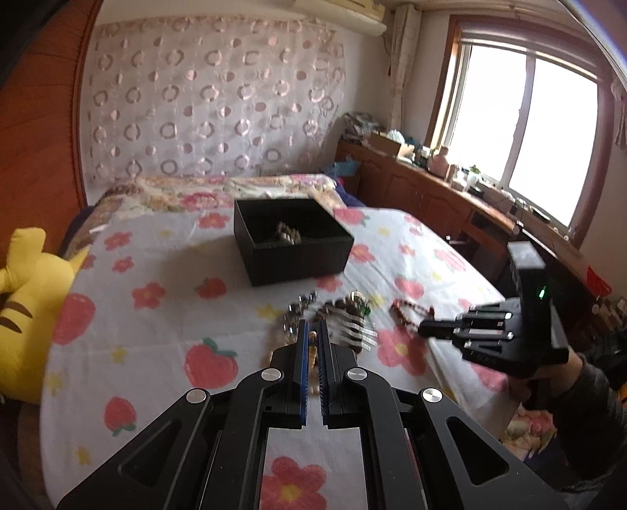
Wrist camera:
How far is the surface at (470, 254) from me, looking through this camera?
approximately 1.29 metres
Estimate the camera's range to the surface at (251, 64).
approximately 1.40 metres
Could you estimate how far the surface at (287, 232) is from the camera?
approximately 0.36 metres
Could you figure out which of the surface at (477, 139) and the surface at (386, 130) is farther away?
the surface at (386, 130)
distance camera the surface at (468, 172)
approximately 1.44 metres
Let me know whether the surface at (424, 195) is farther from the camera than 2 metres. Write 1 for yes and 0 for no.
0
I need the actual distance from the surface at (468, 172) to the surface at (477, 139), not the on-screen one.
approximately 0.38 metres
